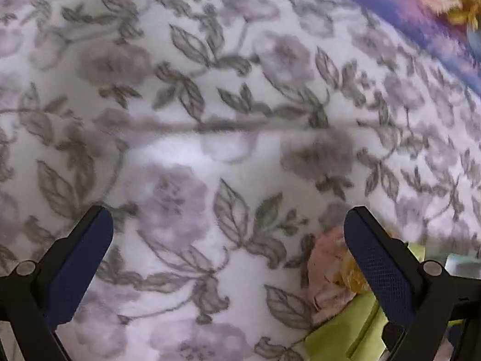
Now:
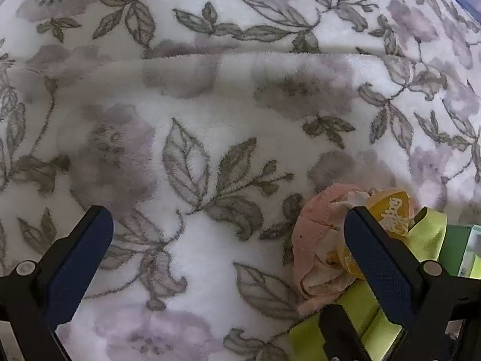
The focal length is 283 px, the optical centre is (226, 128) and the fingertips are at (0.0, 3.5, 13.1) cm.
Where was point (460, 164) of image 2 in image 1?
[439, 208]
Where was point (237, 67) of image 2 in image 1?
[269, 141]
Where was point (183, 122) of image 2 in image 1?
[228, 181]
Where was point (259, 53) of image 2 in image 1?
[285, 130]
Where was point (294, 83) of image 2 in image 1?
[309, 152]
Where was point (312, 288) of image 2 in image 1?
[323, 302]
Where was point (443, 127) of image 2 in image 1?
[424, 179]
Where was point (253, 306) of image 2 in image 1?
[278, 319]
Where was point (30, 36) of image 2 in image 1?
[93, 98]
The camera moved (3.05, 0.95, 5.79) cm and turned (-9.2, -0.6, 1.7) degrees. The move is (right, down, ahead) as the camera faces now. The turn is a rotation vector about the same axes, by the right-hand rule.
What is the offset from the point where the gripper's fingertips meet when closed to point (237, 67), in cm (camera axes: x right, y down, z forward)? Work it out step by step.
Match in image 1: (269, 141)
Lens distortion: small
Without the rotation = (269, 141) rotated by (9.2, 0.6, -1.7) degrees = (272, 94)
Disparity in x = 272 − 237 = 35 px
Pixels from centre = 272 − 226 = 46 px
Depth = (focal length × move right − pixels from centre × move ahead) ÷ disparity = (283 × 3.05 − 46 × 5.79) ÷ 35 = (863.15 − 266.34) ÷ 35 = 596.81 ÷ 35 = 17.1 cm
Right of the camera = (x − centre x) × depth ÷ focal length = (237 − 226) × 17.1 ÷ 283 = 0.7 cm
Down from the camera = (y − centre y) × depth ÷ focal length = (67 − 128) × 17.1 ÷ 283 = -3.7 cm
From the fingertips = (right, down, depth) − fingertips = (0.7, -3.7, 17.1) − (0.0, 3.5, 13.1) = (0.7, -7.2, 4.0) cm
Would the fingertips close on that exact spot? no
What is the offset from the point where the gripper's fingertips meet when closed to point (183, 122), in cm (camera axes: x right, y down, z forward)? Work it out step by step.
Match in image 1: (228, 181)
Lens distortion: small
Without the rotation = (228, 181) rotated by (9.2, 0.6, -1.7) degrees = (232, 135)
Disparity in x = 232 − 183 = 49 px
Pixels from centre = 232 − 226 = 6 px
Depth = (focal length × move right − pixels from centre × move ahead) ÷ disparity = (283 × 3.05 − 6 × 5.79) ÷ 49 = (863.15 − 34.74) ÷ 49 = 828.41 ÷ 49 = 16.9 cm
Right of the camera = (x − centre x) × depth ÷ focal length = (183 − 226) × 16.9 ÷ 283 = -2.6 cm
Down from the camera = (y − centre y) × depth ÷ focal length = (122 − 128) × 16.9 ÷ 283 = -0.4 cm
From the fingertips = (right, down, depth) − fingertips = (-2.6, -0.4, 16.9) − (0.0, 3.5, 13.1) = (-2.6, -3.9, 3.8) cm
Would the fingertips close on that exact spot? no
